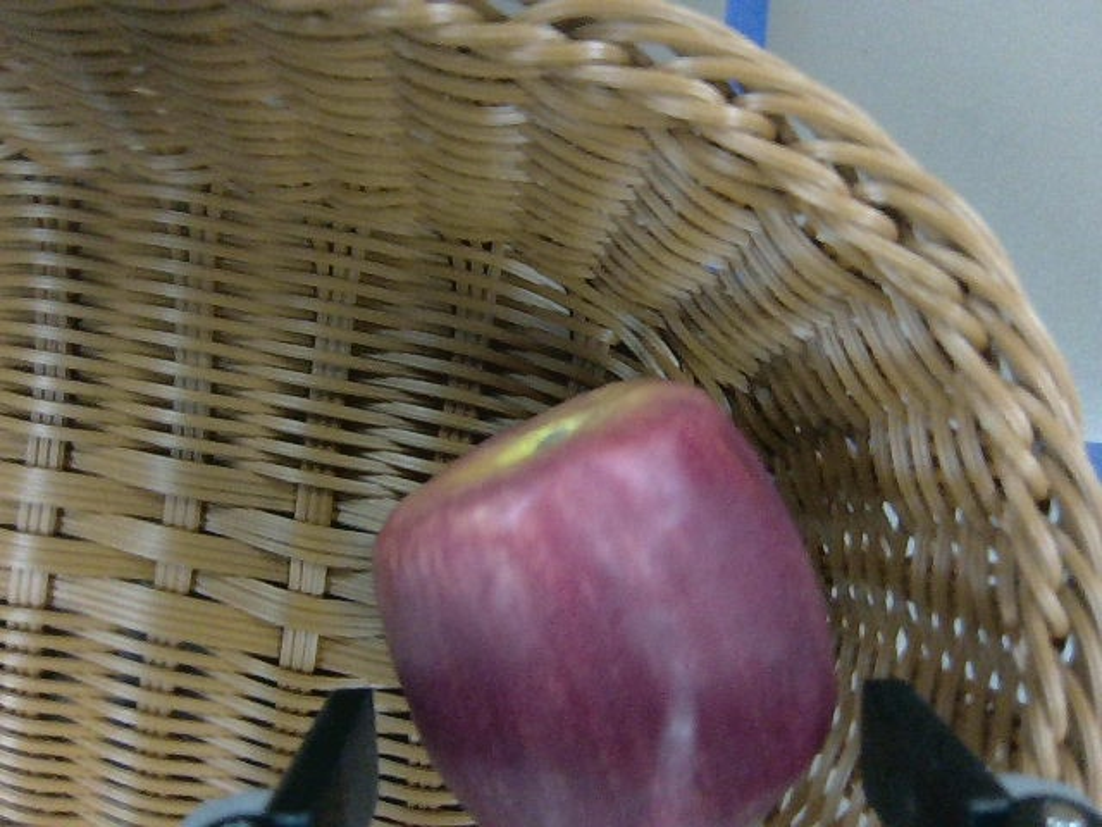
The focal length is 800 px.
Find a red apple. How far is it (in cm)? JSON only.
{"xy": [603, 607], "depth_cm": 12.3}
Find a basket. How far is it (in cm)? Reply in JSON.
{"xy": [319, 242], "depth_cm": 18.3}
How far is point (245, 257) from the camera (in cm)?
18.3
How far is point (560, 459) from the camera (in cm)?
12.9
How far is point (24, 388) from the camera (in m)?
0.19
